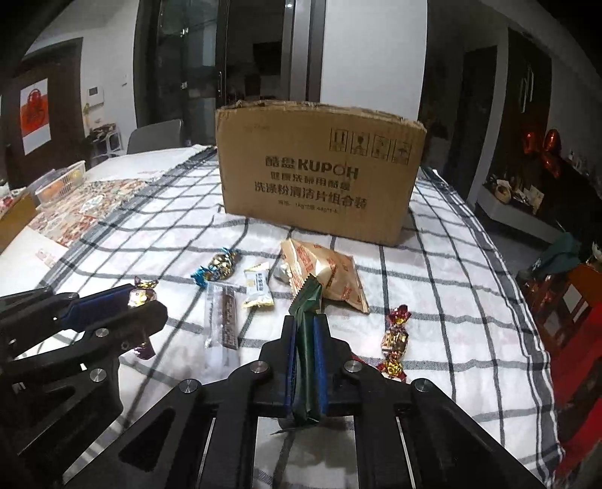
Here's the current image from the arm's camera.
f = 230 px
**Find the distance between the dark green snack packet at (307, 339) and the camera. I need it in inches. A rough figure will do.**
Roughly 4 in.

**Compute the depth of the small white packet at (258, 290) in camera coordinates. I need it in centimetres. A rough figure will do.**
The depth is 20 cm.

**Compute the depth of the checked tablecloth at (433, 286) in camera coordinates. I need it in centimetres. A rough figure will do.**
23 cm.

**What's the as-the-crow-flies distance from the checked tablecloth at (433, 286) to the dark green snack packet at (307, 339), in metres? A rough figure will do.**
About 0.18 m, straight-line.

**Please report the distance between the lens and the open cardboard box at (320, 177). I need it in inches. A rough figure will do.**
Maybe 9 in.

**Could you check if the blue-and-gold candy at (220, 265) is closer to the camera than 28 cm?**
yes

